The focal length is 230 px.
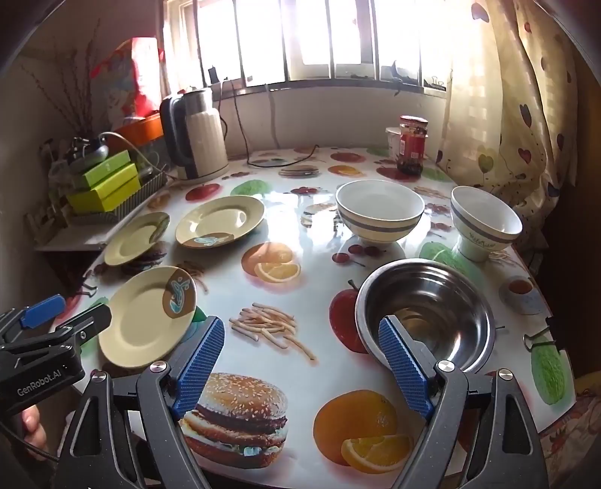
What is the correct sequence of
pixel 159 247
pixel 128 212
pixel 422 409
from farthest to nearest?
1. pixel 128 212
2. pixel 159 247
3. pixel 422 409

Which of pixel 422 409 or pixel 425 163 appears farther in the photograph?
pixel 425 163

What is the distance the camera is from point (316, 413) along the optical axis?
0.487 ft

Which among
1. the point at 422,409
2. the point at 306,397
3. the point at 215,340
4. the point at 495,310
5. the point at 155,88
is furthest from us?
the point at 155,88

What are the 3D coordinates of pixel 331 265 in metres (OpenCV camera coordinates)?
(0.038, 0.011, 0.272)

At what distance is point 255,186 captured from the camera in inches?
18.12

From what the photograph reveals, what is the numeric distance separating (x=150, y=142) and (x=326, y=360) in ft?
2.45

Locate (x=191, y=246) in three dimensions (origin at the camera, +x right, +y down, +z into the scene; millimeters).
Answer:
(-147, -12, 289)

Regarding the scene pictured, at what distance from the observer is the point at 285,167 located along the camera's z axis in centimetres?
53.9

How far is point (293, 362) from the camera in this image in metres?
0.18

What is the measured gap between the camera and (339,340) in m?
0.20

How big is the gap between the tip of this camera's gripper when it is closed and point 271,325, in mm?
96

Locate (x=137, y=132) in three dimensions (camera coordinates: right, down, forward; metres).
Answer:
(-0.484, -0.364, 0.488)

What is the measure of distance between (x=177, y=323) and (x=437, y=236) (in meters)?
0.36

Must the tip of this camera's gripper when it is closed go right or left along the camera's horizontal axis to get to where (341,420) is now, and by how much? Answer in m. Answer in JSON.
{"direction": "right", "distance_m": 0.030}

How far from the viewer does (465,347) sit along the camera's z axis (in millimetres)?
153

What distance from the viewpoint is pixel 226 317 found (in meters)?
0.23

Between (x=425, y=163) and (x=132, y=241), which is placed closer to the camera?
(x=132, y=241)

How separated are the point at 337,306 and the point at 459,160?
585 millimetres

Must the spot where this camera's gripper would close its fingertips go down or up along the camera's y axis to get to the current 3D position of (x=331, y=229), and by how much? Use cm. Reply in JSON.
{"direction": "up", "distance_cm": 7.4}

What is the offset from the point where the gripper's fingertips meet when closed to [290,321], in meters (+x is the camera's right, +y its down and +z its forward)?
(-0.010, 0.027, 0.089)

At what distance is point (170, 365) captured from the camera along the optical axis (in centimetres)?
7.0

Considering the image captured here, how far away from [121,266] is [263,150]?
0.57 m

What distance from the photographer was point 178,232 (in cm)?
32.4

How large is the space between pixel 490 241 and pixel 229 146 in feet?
2.49

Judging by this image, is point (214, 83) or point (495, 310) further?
point (214, 83)

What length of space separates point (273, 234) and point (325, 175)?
229 millimetres
